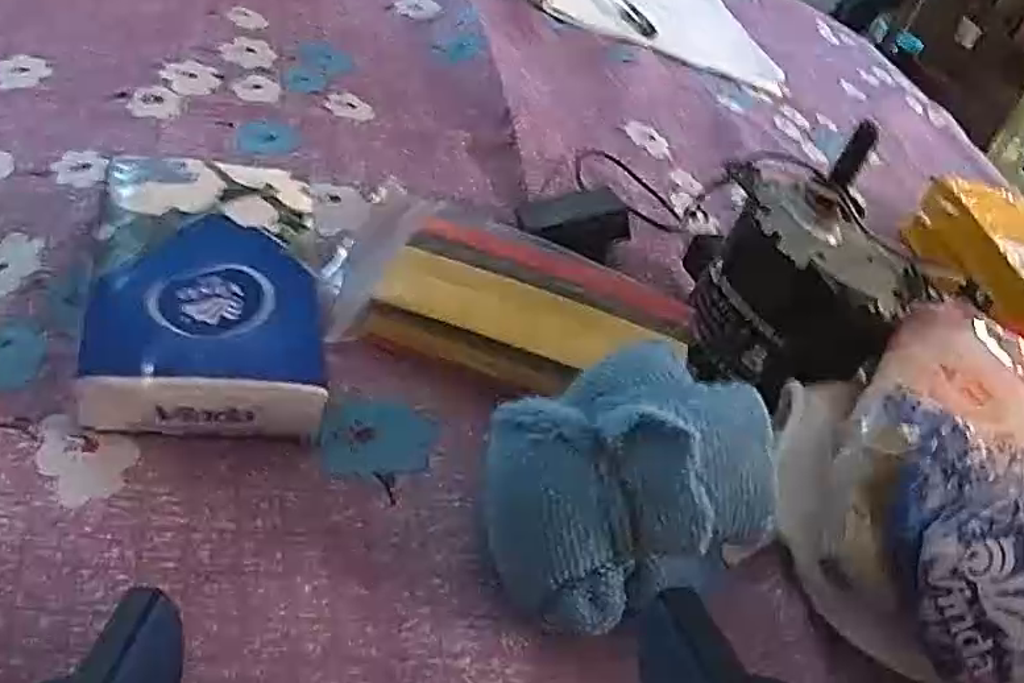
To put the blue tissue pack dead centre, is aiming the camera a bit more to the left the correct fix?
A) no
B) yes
B
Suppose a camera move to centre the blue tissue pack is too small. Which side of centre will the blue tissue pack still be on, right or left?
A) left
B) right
A
